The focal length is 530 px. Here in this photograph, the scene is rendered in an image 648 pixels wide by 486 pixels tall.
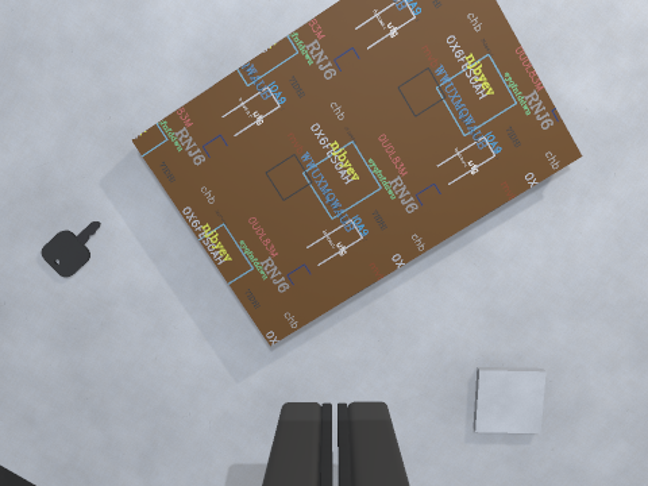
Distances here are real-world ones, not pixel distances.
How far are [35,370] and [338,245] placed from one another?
9.32 inches

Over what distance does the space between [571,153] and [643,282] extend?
11.0cm

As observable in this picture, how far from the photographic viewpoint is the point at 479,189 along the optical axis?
1.113 feet

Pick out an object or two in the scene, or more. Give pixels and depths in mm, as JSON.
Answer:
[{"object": "book", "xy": [355, 150], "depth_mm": 336}, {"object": "tile", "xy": [509, 400], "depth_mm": 374}, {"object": "key", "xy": [69, 250], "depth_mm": 365}]

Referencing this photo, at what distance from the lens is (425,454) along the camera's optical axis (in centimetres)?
38.8

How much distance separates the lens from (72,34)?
13.64 inches

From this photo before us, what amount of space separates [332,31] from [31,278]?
26.4cm

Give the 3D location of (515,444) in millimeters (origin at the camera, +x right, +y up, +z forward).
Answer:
(139, -146, 386)

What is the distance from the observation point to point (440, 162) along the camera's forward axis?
0.337 meters

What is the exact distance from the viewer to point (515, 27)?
0.342m

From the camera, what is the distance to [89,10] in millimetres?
344

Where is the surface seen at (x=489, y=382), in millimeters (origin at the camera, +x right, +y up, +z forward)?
(116, -98, 373)

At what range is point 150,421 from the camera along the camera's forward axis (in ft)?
1.271

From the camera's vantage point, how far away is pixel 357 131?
33.5 cm

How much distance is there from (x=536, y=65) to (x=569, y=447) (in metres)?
0.269
